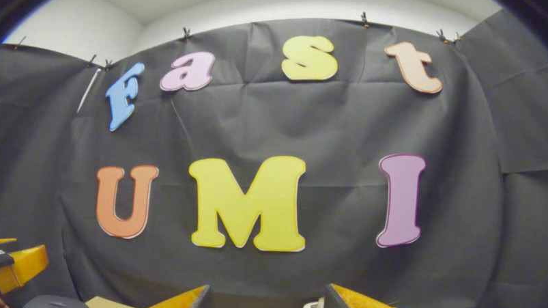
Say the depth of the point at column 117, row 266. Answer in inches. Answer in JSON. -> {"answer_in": 24.9}
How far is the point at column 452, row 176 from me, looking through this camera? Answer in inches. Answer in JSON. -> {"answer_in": 22.2}
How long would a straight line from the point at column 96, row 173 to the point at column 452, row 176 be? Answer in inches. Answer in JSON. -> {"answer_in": 54.1}
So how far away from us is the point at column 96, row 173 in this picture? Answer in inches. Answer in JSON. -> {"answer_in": 30.2}
